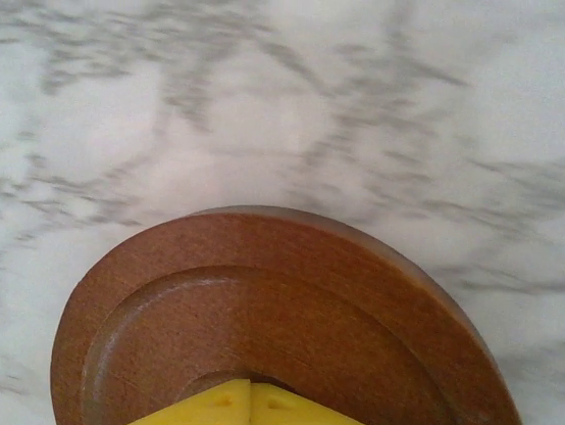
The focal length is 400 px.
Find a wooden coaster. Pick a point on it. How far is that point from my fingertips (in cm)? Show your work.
Where the fingertips would meet: at (250, 402), depth ≈ 9.3 cm
Wooden coaster: at (280, 295), depth ≈ 7.8 cm
Ahead = object depth - fingertip depth = 7.8 - 9.3 = -1.5 cm
Right of the fingertips ≈ 0.6 cm
Down from the fingertips ≈ -2.7 cm
Distance = sqrt(ahead^2 + right^2 + down^2) = sqrt((-1.5)^2 + 0.6^2 + (-2.7)^2) = 3.1 cm
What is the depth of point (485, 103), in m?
0.07
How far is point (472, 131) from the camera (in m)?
0.07
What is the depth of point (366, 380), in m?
0.08
